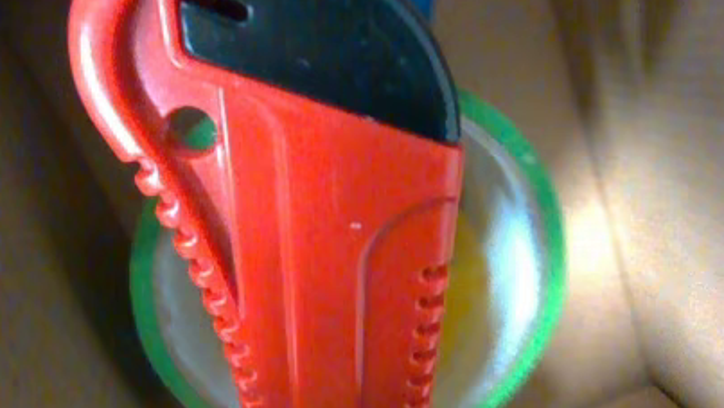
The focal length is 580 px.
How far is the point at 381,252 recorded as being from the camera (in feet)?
0.216

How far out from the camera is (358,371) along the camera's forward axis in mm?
71

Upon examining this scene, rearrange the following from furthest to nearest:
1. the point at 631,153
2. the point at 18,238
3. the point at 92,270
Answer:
the point at 631,153 → the point at 92,270 → the point at 18,238

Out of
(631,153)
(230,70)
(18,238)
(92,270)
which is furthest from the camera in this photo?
(631,153)

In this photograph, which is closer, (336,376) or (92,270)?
(336,376)

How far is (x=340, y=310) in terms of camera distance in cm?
6.8

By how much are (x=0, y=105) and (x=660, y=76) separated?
0.468ft

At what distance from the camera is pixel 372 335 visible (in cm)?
6.9

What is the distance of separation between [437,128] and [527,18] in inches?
4.44

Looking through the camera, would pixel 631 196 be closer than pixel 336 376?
No

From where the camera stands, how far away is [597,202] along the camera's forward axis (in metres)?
0.175

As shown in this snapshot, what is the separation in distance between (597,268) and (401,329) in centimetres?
13.3

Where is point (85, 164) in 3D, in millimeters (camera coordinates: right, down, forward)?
(-72, -10, 149)

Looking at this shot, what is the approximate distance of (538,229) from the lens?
0.392ft

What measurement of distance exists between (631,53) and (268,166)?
10.9cm

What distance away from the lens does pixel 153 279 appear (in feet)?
0.374

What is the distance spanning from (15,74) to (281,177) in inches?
4.24

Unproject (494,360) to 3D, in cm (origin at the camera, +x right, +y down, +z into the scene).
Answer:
(2.9, 3.4, 12.6)

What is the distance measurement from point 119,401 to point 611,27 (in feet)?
0.453

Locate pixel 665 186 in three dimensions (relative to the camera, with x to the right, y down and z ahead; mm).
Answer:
(72, -4, 143)

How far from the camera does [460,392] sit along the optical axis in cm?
12.7

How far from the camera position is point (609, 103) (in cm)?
15.3

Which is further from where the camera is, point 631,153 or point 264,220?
point 631,153
